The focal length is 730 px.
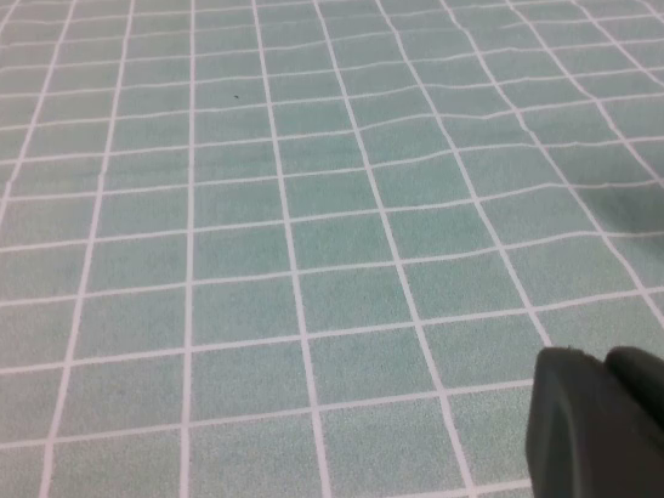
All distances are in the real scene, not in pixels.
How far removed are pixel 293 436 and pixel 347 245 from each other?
11.1 cm

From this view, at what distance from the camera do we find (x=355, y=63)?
0.495 m

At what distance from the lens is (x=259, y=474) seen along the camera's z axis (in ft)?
0.835

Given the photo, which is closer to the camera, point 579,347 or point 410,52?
point 579,347

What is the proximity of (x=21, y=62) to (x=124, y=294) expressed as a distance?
266 mm

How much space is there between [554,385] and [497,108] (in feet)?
1.196

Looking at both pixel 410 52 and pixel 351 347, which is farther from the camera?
pixel 410 52

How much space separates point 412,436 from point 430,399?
0.061 ft

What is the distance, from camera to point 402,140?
1.376 feet

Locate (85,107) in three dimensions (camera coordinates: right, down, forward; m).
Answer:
(-0.154, -0.088, 0.459)

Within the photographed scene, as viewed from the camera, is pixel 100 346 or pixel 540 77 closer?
pixel 100 346

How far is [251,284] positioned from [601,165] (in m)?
0.197

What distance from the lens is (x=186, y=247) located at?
352 millimetres

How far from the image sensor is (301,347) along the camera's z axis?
30.0cm

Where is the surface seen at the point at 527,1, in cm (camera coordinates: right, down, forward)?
(14.6, -18.5, 56.1)

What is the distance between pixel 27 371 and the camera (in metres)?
0.292

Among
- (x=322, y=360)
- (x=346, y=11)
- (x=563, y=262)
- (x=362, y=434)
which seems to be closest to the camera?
(x=362, y=434)

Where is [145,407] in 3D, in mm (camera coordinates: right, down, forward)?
(-71, 60, 278)

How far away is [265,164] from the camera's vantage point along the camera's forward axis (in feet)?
1.331

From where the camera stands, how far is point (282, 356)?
0.972 feet

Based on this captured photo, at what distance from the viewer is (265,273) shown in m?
0.336

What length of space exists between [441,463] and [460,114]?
24.1 centimetres

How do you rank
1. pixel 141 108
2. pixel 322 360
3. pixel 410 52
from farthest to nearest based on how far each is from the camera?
pixel 410 52, pixel 141 108, pixel 322 360
